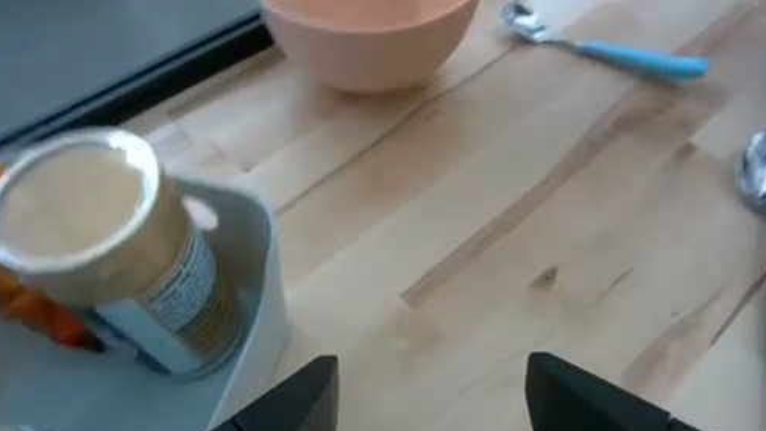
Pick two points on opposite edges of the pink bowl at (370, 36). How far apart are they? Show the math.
Physical span ≈ 11.0 cm
Edge pixels: (280, 46), (456, 46)
Span in pixels = 456 - 280 = 176 px
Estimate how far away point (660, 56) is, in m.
0.358
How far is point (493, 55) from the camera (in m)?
0.381
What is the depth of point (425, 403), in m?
0.245
